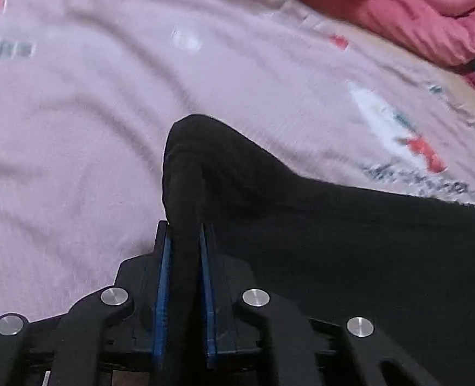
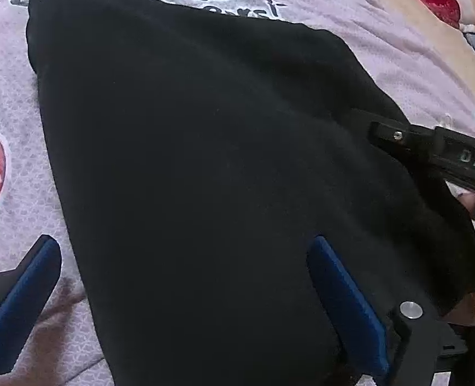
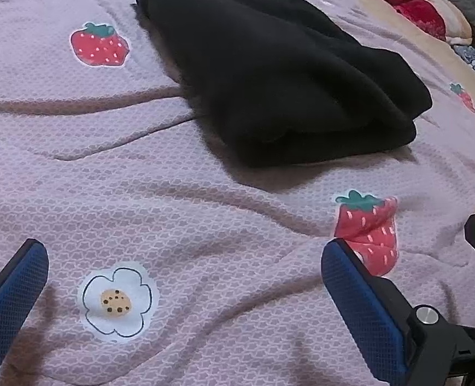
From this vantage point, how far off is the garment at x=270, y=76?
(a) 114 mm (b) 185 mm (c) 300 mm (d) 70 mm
b
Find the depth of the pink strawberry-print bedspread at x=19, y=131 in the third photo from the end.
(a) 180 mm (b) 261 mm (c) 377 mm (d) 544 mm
a
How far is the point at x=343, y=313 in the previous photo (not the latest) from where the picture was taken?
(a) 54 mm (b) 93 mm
b
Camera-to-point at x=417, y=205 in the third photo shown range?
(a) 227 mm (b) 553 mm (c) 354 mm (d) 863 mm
a
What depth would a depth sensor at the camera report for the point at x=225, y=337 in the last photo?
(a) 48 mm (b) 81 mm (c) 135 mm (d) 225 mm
c
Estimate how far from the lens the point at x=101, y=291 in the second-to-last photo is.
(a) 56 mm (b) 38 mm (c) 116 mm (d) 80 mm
c
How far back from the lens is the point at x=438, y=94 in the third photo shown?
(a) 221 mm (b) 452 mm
b
